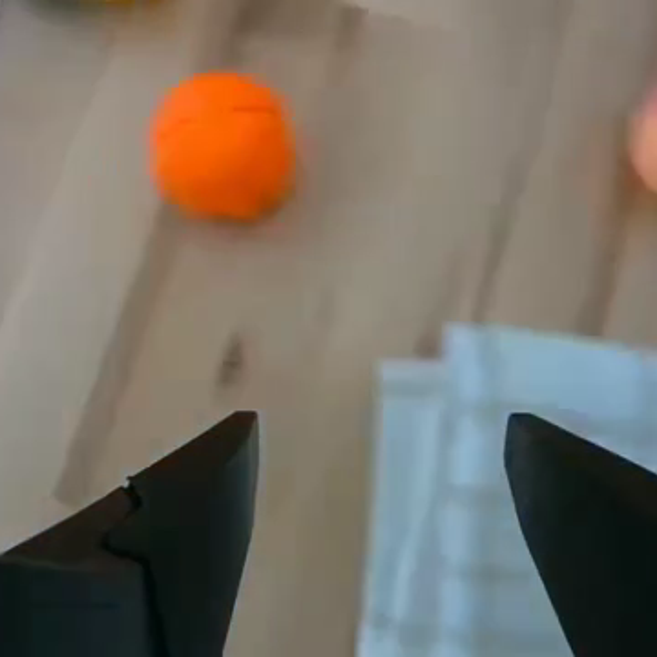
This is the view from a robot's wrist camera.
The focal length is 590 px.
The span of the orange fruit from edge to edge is 5.0 centimeters.
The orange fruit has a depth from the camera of 19.7 centimeters.
